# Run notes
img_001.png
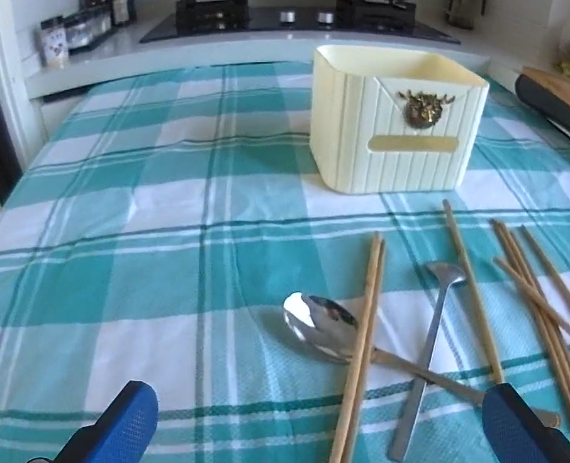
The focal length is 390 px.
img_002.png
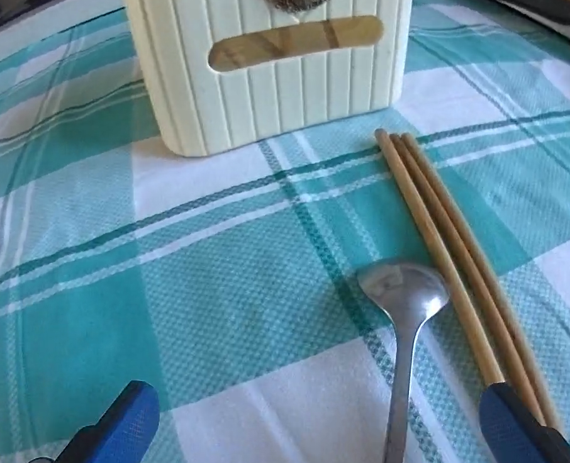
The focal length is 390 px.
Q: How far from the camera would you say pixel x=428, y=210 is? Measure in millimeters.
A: Roughly 175 mm from the viewpoint.
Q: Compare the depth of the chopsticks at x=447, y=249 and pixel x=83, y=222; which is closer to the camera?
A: The closer one is the chopsticks at x=447, y=249.
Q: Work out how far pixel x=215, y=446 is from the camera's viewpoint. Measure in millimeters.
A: I'd say 114 mm.
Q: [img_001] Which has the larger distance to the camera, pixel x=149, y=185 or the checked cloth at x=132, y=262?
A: Probably pixel x=149, y=185.
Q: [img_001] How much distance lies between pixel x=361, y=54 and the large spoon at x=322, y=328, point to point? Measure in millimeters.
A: That's roughly 323 mm.
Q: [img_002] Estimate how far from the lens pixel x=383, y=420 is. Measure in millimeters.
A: About 115 mm.
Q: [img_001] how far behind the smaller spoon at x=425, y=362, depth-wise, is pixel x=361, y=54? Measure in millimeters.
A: It's 179 mm farther away.
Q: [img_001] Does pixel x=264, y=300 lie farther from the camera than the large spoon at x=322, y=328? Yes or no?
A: yes
